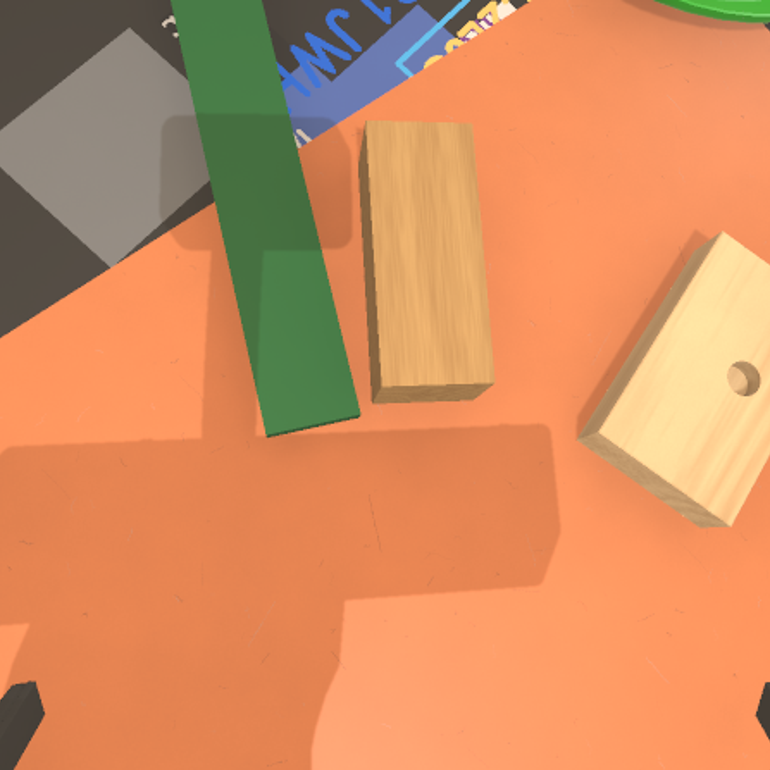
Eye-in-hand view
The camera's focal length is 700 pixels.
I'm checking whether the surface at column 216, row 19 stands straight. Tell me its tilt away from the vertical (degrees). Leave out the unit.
90
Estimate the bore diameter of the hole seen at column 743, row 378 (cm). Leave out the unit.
1.3
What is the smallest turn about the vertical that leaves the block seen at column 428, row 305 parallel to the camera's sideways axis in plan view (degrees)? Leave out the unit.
87
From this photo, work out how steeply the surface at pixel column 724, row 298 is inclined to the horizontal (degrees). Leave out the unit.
0
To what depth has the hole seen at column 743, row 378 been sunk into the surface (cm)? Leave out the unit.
0.7
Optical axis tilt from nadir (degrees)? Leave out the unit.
14
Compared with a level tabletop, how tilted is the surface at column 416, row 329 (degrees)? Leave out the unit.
0
